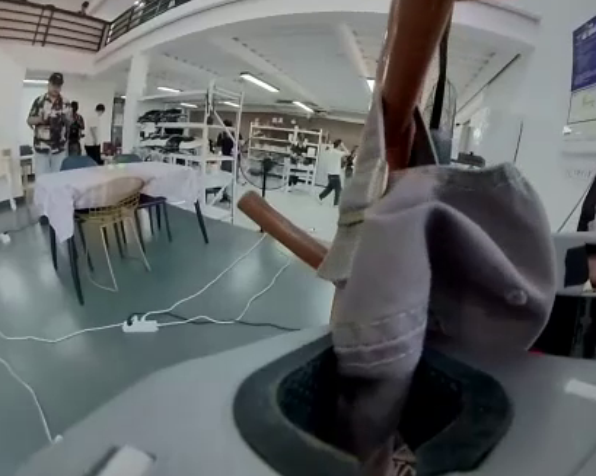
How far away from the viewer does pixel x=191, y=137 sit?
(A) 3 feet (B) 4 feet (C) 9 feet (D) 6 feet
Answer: (C) 9 feet
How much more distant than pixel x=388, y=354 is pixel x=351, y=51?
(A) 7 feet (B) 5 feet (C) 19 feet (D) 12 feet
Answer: (A) 7 feet
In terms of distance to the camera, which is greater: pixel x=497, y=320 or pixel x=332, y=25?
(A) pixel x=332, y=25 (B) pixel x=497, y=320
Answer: (A) pixel x=332, y=25
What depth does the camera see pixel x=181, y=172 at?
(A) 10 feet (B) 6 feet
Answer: (B) 6 feet
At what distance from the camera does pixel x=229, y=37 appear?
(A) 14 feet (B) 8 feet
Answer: (B) 8 feet
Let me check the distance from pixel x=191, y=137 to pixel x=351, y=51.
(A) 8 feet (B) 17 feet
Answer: (A) 8 feet
